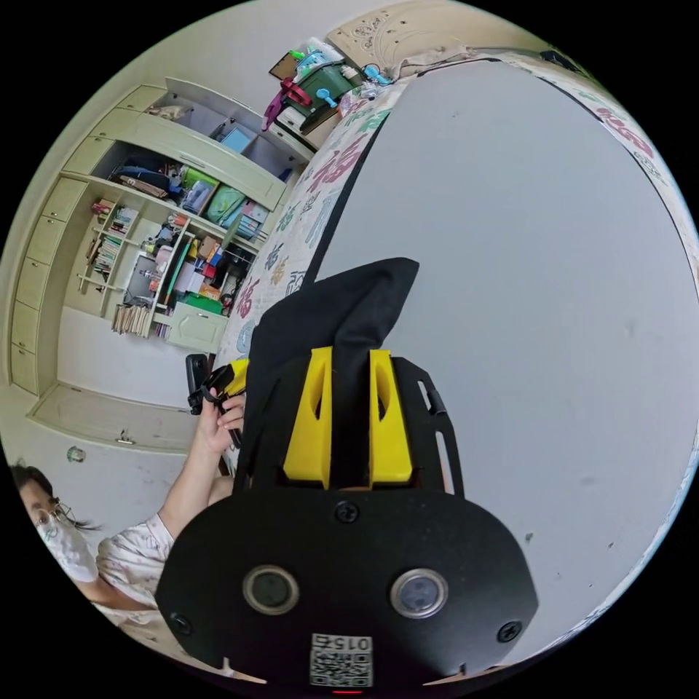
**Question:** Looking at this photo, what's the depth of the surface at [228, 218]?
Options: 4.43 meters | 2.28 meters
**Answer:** 2.28 meters

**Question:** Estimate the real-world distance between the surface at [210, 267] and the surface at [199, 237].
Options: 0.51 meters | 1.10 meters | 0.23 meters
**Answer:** 0.51 meters

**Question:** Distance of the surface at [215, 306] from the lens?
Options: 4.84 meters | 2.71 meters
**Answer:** 2.71 meters

